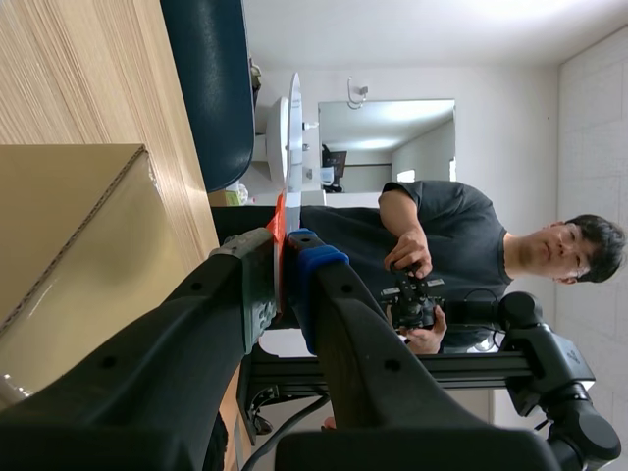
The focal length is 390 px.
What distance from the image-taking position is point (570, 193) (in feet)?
7.828

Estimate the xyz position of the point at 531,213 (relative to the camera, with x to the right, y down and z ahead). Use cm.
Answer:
(140.7, -13.4, 253.9)

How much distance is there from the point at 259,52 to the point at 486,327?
6.392 feet

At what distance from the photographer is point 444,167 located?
8.641ft

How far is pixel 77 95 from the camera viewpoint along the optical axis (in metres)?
0.272

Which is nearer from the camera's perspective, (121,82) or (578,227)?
(121,82)

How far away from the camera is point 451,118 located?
251.5cm

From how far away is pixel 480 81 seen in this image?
245.6 centimetres

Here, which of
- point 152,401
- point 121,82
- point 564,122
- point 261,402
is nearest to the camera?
point 152,401

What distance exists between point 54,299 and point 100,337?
0.026 m

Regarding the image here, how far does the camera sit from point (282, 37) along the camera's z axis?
80.32 inches

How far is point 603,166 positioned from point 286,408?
7.190 feet

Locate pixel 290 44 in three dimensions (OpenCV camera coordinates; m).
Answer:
(-0.163, -1.052, 2.124)

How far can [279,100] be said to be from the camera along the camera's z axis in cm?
218.0

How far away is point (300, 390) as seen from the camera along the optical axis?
87.5 centimetres

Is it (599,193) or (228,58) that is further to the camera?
(599,193)

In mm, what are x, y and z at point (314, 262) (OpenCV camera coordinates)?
(-2, 8, 104)

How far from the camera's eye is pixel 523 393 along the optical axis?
0.837 meters

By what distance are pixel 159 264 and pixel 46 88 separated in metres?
0.170

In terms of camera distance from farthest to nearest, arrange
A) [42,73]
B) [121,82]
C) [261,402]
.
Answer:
[261,402] > [121,82] > [42,73]

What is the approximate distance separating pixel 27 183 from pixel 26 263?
0.044 meters

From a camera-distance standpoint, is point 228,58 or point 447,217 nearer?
point 228,58
